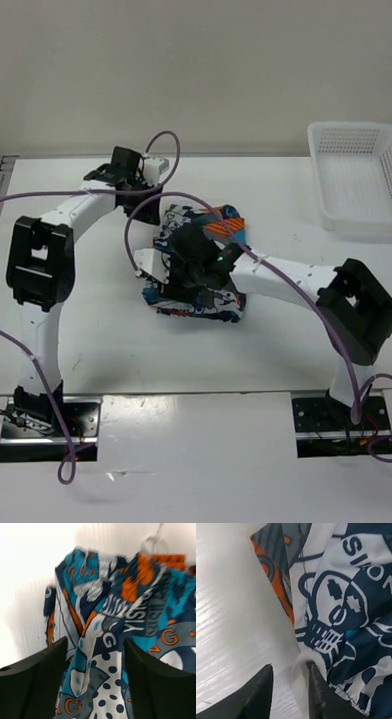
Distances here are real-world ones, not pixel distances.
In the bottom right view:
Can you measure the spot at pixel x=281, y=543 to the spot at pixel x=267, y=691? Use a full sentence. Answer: Taking depth into account, the spot at pixel x=281, y=543 and the spot at pixel x=267, y=691 are 3 in apart.
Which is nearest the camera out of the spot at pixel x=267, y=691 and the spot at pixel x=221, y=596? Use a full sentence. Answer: Between the spot at pixel x=267, y=691 and the spot at pixel x=221, y=596, the one closer to the camera is the spot at pixel x=267, y=691.
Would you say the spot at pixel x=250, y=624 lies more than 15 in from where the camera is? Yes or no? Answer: No
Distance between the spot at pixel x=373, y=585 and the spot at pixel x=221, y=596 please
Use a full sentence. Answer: The straight-line distance between the spot at pixel x=373, y=585 and the spot at pixel x=221, y=596 is 4 in.
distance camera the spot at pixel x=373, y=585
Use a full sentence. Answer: The spot at pixel x=373, y=585 appears at a camera distance of 7 in.
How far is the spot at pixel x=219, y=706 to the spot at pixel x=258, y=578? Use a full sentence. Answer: The spot at pixel x=219, y=706 and the spot at pixel x=258, y=578 sit about 4 in from each other.
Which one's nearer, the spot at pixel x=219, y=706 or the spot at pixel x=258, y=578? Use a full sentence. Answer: Comparing the spot at pixel x=219, y=706 and the spot at pixel x=258, y=578, the smaller distance from the camera belongs to the spot at pixel x=219, y=706.
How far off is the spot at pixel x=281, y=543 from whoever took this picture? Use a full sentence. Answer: Seen from the camera, the spot at pixel x=281, y=543 lies at a depth of 6 in.
